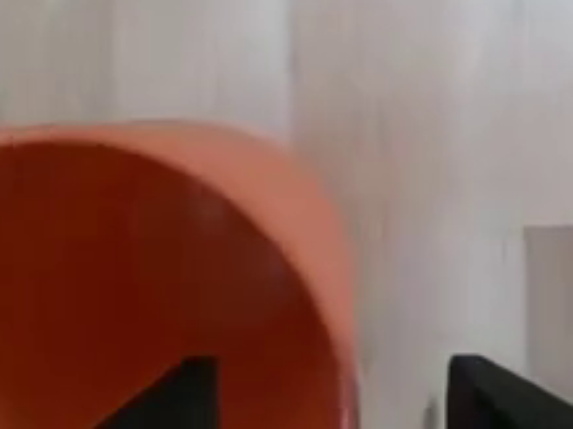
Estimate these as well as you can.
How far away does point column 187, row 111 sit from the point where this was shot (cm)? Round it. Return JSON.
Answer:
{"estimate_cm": 21}
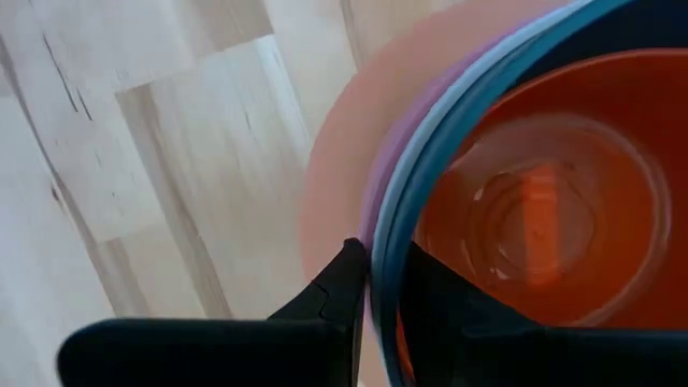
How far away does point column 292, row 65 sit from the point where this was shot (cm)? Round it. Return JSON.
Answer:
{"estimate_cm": 21}
